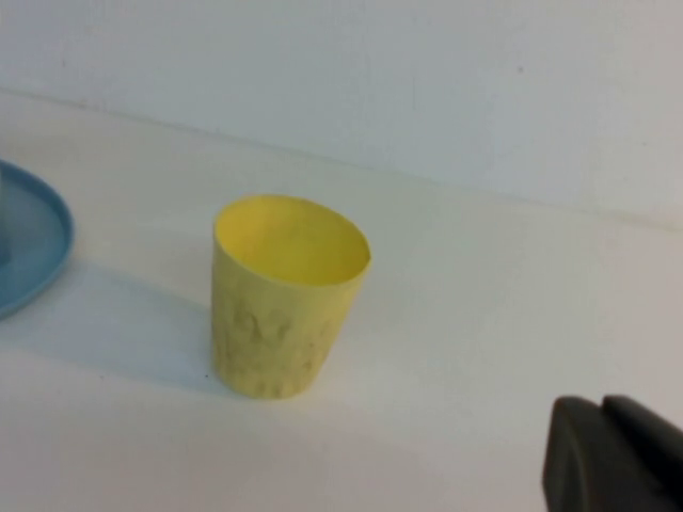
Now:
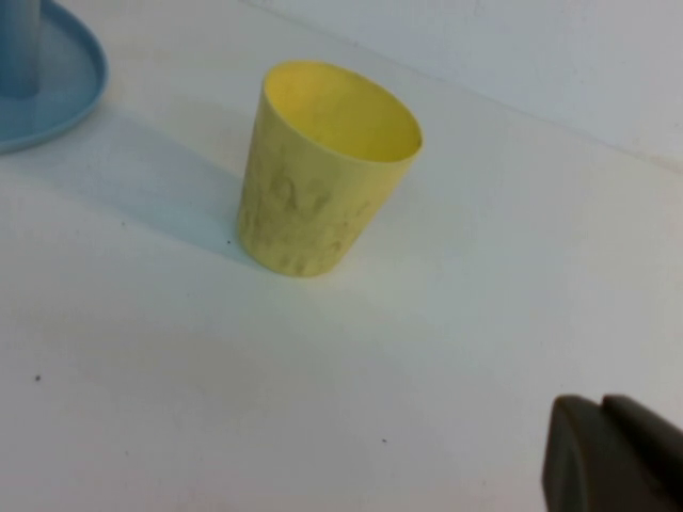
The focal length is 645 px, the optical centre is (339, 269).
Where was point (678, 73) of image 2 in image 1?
[615, 134]
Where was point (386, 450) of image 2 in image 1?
out of view
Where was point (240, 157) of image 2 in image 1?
[209, 287]
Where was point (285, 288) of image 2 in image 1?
[265, 413]
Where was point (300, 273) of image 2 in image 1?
[278, 395]
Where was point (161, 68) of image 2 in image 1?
[126, 214]
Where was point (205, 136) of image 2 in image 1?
[173, 272]
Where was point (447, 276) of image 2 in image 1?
[424, 371]
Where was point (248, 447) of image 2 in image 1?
out of view
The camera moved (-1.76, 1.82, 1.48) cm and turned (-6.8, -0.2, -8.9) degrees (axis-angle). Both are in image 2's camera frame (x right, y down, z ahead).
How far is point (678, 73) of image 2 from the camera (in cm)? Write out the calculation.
In image 1: (615, 134)
Lens distortion: small
Without the rotation = (615, 134) rotated by (6.8, 0.2, 8.9) degrees = (650, 98)
Parallax in x = 650 - 678 = -28 px
Pixels from centre = 650 - 339 = 311 px
Depth = (focal length · move right - pixels from centre · move ahead) / parallax = (645 · (-1.76) - 311 · 1.48) / (-28) = (-1135.2 - 460.28) / (-28) = -1595.48 / (-28) = 57.0 cm
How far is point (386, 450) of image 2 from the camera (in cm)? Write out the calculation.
In image 1: out of view, so can't triangulate
Depth by eye ≈ 28.1 cm
